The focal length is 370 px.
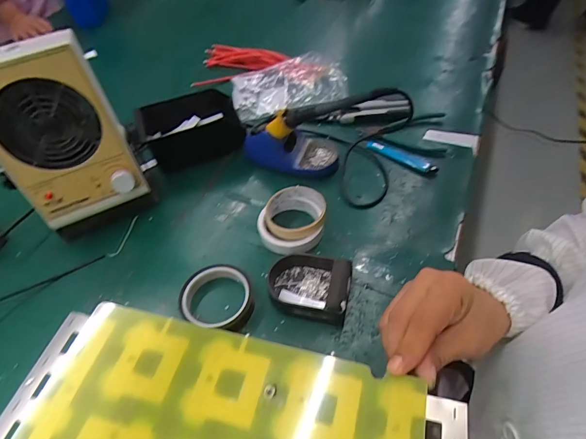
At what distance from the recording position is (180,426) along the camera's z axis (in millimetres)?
261

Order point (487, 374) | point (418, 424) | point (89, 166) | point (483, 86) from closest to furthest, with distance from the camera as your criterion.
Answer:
point (418, 424), point (487, 374), point (89, 166), point (483, 86)

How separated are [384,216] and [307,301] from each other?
179 mm

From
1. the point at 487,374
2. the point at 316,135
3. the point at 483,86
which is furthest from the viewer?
the point at 483,86

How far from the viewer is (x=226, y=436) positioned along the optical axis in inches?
10.01

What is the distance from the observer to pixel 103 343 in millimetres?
303

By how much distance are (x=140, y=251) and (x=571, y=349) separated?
19.99 inches

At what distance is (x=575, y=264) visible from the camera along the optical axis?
1.154 ft

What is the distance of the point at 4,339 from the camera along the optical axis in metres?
0.460

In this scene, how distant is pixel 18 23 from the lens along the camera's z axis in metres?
0.937

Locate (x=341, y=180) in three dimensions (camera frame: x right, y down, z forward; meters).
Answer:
(0.076, -0.060, 0.586)

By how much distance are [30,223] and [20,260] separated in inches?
2.38

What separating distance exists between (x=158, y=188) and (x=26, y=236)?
20.4 centimetres

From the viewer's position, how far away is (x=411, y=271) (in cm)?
48.2

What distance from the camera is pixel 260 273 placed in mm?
503

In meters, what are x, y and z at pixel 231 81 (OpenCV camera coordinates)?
(-0.125, -0.282, 0.765)

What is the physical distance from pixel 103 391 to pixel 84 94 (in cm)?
33.5

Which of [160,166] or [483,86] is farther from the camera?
[483,86]

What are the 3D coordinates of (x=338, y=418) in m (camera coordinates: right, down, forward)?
(0.031, 0.135, 0.254)

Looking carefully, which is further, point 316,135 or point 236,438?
point 316,135

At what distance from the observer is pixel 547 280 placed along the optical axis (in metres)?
0.327

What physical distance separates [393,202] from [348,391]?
34.6cm

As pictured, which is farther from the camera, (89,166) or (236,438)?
(89,166)
